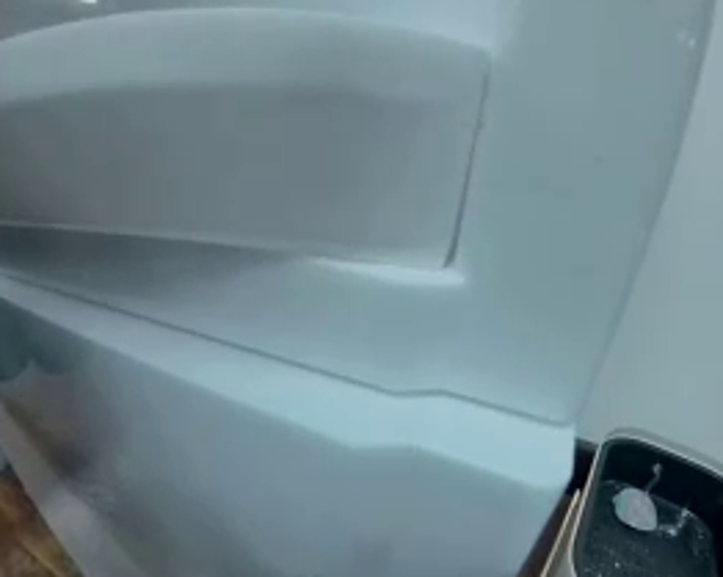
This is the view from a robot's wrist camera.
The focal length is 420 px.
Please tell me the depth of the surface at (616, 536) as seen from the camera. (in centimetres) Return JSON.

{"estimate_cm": 28.4}

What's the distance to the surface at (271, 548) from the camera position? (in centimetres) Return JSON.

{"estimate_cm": 8.8}

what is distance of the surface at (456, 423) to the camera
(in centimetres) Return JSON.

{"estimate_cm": 6.7}

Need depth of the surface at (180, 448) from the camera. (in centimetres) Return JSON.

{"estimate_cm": 9.2}

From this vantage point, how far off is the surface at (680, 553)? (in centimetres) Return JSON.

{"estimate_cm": 26.3}

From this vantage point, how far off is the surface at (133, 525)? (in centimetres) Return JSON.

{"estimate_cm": 11.3}

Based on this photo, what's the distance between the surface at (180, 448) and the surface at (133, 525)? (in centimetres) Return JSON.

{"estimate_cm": 5.2}

